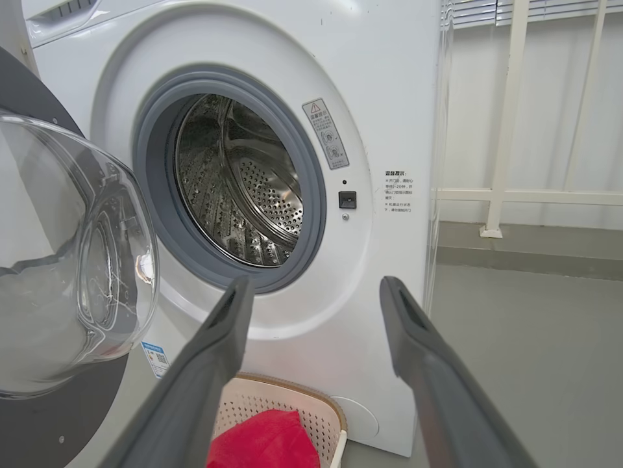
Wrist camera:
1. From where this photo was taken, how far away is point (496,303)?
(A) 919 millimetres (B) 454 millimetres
(A) 919 millimetres
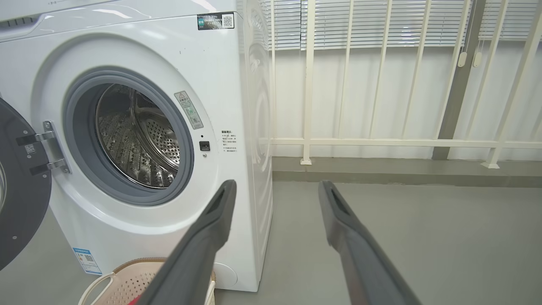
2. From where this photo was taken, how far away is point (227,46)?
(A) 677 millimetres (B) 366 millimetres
(B) 366 millimetres
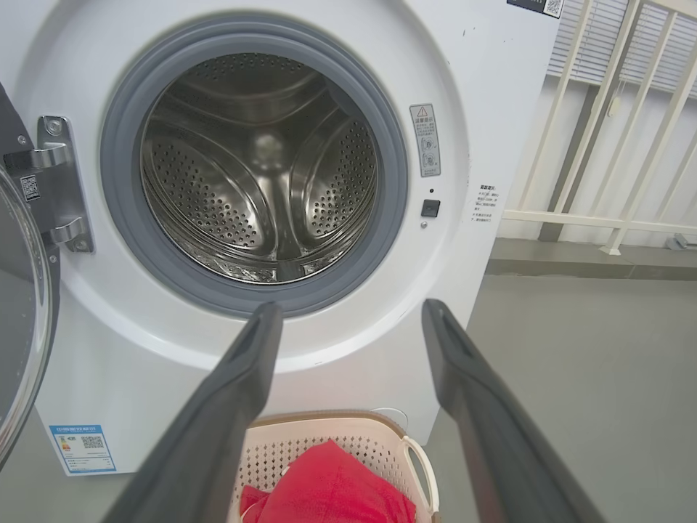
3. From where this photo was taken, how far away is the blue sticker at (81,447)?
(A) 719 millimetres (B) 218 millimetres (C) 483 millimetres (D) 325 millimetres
(C) 483 millimetres
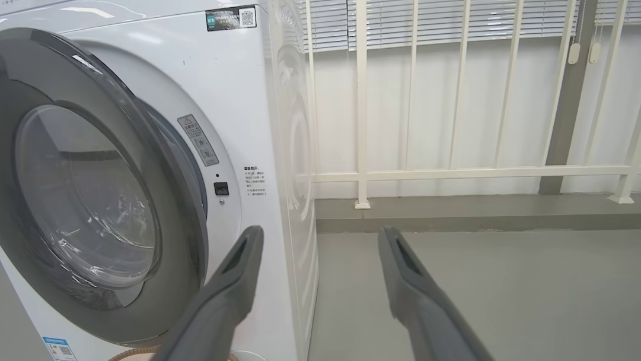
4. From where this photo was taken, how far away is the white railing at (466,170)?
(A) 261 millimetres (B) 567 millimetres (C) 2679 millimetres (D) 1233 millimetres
(D) 1233 millimetres
